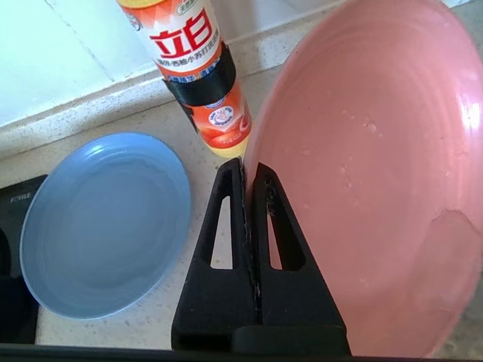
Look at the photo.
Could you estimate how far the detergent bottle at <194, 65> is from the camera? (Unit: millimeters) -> 246 mm
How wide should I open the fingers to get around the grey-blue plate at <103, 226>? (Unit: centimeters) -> 20.6 cm
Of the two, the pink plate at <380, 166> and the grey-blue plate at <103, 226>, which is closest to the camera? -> The pink plate
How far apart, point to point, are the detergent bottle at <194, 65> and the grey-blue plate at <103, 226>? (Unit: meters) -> 0.218 m
